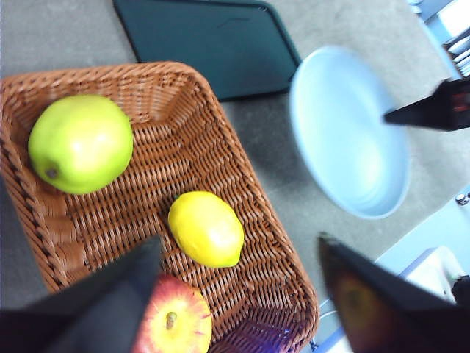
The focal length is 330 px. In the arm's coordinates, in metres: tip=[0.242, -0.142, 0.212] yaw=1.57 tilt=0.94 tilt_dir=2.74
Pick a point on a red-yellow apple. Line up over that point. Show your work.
Red-yellow apple: pixel (172, 321)
Spot straight below the gripper: (131, 304)
Gap right in the picture ~ 0.014 m
Gap up in the picture ~ -0.019 m
Picture right, in the arm's axes = (cos(yaw), sin(yaw)) = (cos(1.57), sin(1.57)) = (0.001, 1.000)
Picture up, in the arm's axes = (-sin(yaw), cos(yaw)) = (-1.000, 0.001)
Move = gap right * picture right + gap up * picture up = 0.014 * (0.001, 1.000) + (-0.019) * (-1.000, 0.001) = (0.019, 0.014) m
Goal = tip + move = (0.242, -0.142) + (0.019, 0.014) = (0.261, -0.128) m
Distance to move = sqrt(0.019**2 + 0.014**2) = 0.024 m
Already lined up (within 0.02 m)? 0.024 >= 0.02, so no
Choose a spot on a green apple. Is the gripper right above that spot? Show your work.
Green apple: pixel (81, 143)
Spot straight below the gripper: (131, 304)
Gap right in the picture ~ -0.067 m
Gap up in the picture ~ 0.097 m
Picture right, in the arm's axes = (cos(yaw), sin(yaw)) = (cos(1.57), sin(1.57)) = (0.001, 1.000)
Picture up, in the arm's axes = (-sin(yaw), cos(yaw)) = (-1.000, 0.001)
Move = gap right * picture right + gap up * picture up = -0.067 * (0.001, 1.000) + 0.097 * (-1.000, 0.001) = (-0.097, -0.067) m
Goal = tip + move = (0.242, -0.142) + (-0.097, -0.067) = (0.145, -0.209) m
Distance to move = sqrt((-0.097)**2 + (-0.067)**2) = 0.118 m
Lined up (within 0.02 m)? 0.118 >= 0.02, so no
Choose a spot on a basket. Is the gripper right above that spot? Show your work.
Basket: pixel (242, 192)
Spot straight below the gripper: (131, 304)
Gap right in the picture ~ 0.082 m
Gap up in the picture ~ 0.103 m
Picture right, in the arm's axes = (cos(yaw), sin(yaw)) = (cos(1.57), sin(1.57)) = (0.001, 1.000)
Picture up, in the arm's axes = (-sin(yaw), cos(yaw)) = (-1.000, 0.001)
Move = gap right * picture right + gap up * picture up = 0.082 * (0.001, 1.000) + 0.103 * (-1.000, 0.001) = (-0.103, 0.082) m
Goal = tip + move = (0.242, -0.142) + (-0.103, 0.082) = (0.139, -0.060) m
Distance to move = sqrt((-0.103)**2 + 0.082**2) = 0.132 m
Lined up (within 0.02 m)? 0.132 >= 0.02, so no
